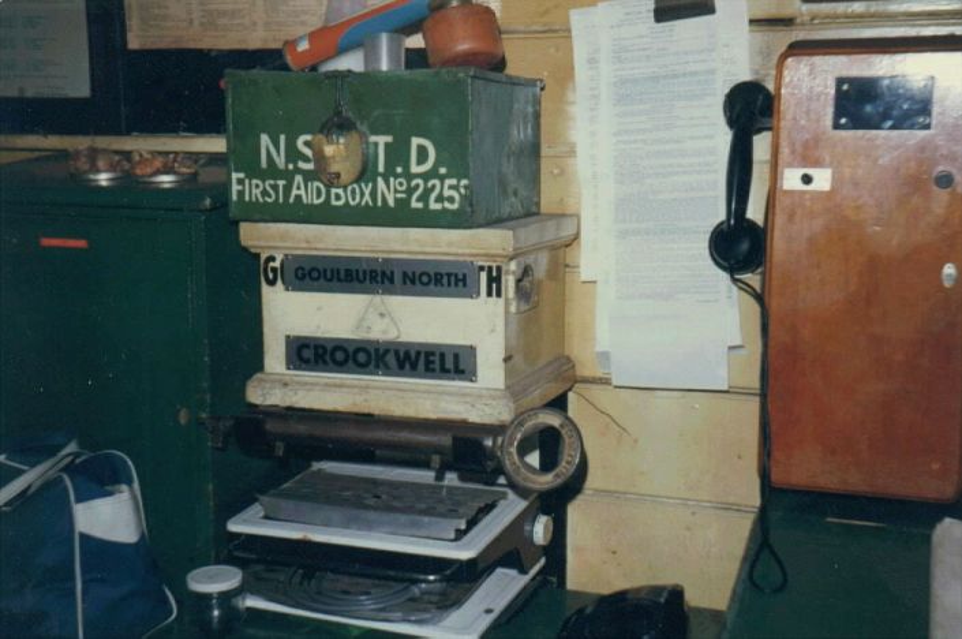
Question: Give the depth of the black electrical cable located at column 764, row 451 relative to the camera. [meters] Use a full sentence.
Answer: The picture puts the black electrical cable located at column 764, row 451 at a depth of 1.79 metres.

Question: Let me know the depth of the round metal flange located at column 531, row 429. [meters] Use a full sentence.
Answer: Relative to the camera, the round metal flange located at column 531, row 429 sits at a depth of 1.83 metres.

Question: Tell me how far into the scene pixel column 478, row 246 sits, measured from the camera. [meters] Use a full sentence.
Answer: The distance from the camera to pixel column 478, row 246 comes out to 1.82 metres.

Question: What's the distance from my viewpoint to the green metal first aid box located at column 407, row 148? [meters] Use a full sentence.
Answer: The depth of the green metal first aid box located at column 407, row 148 is 1.81 metres.

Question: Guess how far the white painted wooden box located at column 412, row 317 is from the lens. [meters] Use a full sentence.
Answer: In camera coordinates, the white painted wooden box located at column 412, row 317 has a depth of 1.88 metres.

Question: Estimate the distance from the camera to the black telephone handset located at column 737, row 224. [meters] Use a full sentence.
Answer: The estimated depth of the black telephone handset located at column 737, row 224 from the camera is 1.93 metres.

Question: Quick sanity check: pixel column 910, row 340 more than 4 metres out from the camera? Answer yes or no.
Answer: no

